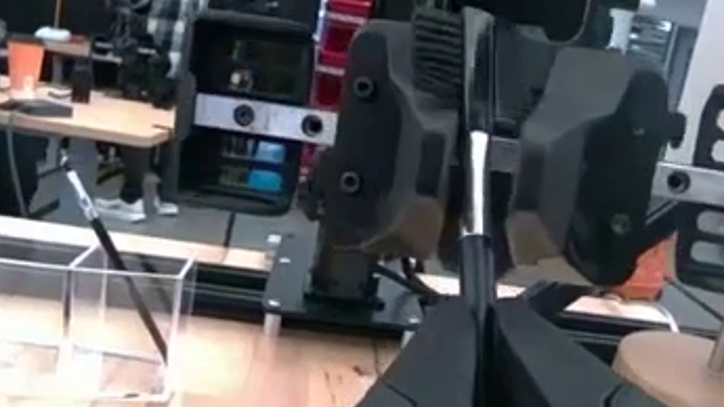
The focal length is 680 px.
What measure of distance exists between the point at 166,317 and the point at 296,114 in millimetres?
254

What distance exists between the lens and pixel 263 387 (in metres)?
0.437

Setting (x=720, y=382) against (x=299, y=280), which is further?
(x=299, y=280)

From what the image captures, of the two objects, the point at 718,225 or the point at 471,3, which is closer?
the point at 718,225

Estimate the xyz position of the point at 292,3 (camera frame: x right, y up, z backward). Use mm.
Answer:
(-372, 1098, -3790)

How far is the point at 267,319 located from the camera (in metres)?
0.518

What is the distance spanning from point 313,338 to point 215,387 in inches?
4.15

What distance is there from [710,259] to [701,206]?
0.015 m

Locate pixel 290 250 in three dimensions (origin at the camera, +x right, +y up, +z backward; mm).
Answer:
(-64, -43, -629)

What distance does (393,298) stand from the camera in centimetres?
55.3

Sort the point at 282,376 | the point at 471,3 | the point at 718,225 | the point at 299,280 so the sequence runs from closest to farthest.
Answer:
1. the point at 718,225
2. the point at 471,3
3. the point at 282,376
4. the point at 299,280

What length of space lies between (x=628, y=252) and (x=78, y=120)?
1767mm

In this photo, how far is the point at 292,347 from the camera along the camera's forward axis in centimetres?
50.2

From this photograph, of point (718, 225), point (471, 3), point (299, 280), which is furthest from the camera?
point (299, 280)

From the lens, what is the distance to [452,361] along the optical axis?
0.265 feet

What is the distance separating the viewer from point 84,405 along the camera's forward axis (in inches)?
15.33

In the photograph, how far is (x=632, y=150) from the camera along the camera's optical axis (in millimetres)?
159

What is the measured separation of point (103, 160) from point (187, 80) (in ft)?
6.428

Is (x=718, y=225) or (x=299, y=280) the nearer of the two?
(x=718, y=225)

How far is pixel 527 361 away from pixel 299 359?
0.415 meters

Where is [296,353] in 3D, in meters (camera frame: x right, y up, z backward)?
(-0.046, -0.108, -0.491)

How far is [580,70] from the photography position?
0.505ft

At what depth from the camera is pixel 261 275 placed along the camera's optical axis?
0.579 m
